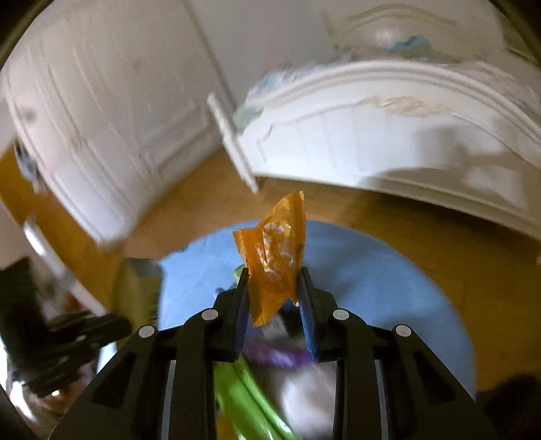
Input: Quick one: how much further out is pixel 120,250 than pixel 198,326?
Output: 1478 mm.
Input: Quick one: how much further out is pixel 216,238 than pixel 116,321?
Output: 229 mm.
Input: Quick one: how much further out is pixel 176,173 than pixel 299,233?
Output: 1857 mm.
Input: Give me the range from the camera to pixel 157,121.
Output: 1636 mm.
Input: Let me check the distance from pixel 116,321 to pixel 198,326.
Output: 103 mm.
